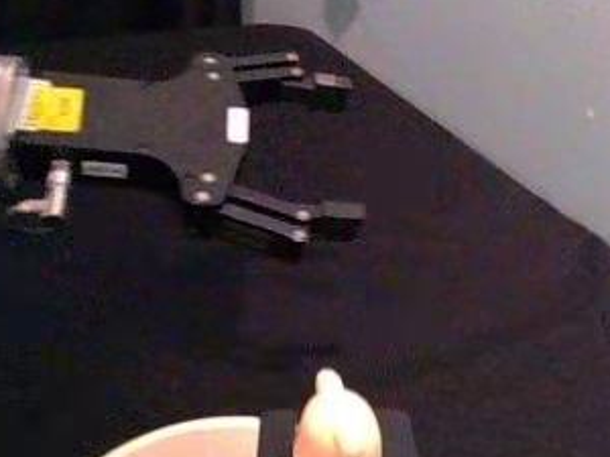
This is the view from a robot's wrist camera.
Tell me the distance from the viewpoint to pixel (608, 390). 0.417 m
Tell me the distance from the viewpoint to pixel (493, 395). 0.410 m
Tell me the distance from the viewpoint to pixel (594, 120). 0.532 m
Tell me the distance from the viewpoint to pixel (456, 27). 0.639 m
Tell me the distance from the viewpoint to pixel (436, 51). 0.667 m
